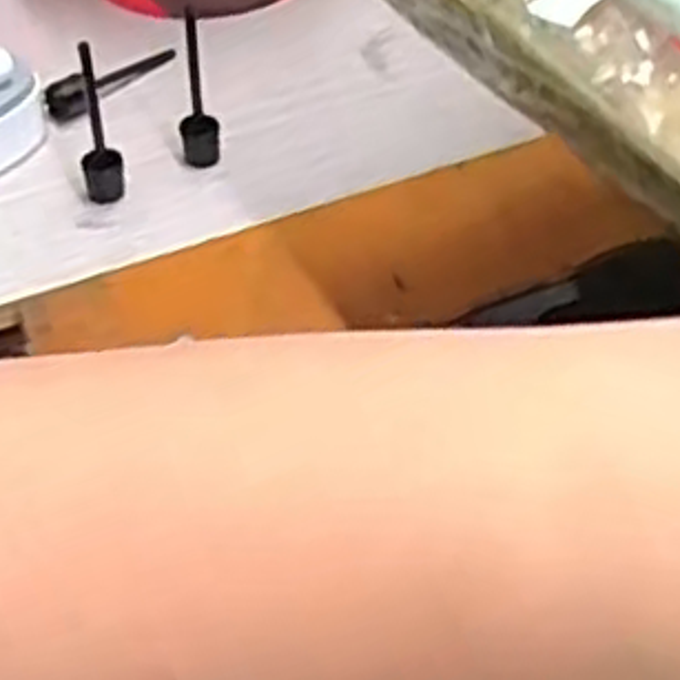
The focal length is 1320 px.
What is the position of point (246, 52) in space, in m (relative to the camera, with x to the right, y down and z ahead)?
(-0.040, -0.124, 0.558)

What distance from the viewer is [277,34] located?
1.841ft

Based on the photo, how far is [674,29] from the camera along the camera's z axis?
27.7 cm

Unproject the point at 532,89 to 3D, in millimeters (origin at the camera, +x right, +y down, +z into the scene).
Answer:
(44, -58, 301)

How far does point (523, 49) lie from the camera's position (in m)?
0.29

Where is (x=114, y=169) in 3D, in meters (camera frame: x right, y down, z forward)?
(-0.082, -0.062, 0.470)

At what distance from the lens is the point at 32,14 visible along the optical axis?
0.58 metres

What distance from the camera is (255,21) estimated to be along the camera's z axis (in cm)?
56.3

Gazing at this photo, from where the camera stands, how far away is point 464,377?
0.487 ft

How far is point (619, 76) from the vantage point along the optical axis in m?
0.28

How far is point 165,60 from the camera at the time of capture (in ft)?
1.74

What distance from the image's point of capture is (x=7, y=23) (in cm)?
57.9
